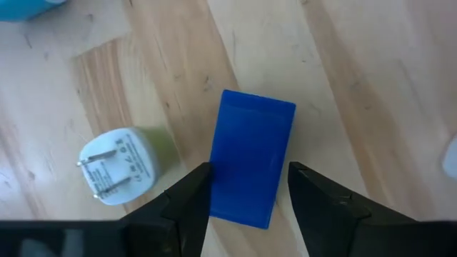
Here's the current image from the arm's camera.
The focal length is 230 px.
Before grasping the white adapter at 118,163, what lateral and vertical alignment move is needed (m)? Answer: Move 0.058 m left and 0.009 m up.
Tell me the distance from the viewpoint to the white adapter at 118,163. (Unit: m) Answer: It's about 0.098 m away.
